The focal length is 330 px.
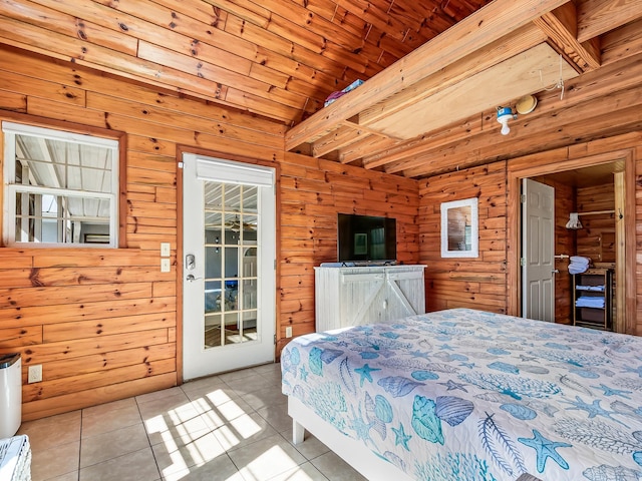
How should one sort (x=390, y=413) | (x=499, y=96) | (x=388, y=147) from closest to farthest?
1. (x=390, y=413)
2. (x=499, y=96)
3. (x=388, y=147)

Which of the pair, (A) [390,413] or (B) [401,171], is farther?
(B) [401,171]

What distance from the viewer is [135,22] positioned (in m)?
2.33

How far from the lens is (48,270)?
2.39 metres

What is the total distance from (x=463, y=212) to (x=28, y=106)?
4.59 m

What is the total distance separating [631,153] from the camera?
10.2 feet

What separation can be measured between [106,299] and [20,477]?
1676 millimetres

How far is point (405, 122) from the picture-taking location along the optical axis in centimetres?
288

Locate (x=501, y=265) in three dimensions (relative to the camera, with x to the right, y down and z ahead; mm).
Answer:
(2199, 300, 4051)

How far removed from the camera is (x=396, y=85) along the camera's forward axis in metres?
2.25

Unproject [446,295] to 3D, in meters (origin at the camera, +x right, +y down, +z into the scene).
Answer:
(1.76, 0.76, 4.62)

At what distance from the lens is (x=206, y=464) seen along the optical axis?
1804 millimetres

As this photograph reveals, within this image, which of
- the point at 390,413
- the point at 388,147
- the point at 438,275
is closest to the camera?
the point at 390,413

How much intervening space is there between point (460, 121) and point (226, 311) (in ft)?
9.38

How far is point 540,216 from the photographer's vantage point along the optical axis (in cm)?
414

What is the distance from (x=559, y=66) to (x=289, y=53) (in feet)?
6.47

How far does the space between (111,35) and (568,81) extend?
3.29 meters

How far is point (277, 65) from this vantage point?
2893 mm

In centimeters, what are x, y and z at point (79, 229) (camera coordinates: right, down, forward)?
(-190, -8, 261)

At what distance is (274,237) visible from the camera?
3512 mm

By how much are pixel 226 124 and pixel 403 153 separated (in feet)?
6.31

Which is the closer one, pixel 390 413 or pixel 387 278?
pixel 390 413

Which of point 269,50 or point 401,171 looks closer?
point 269,50
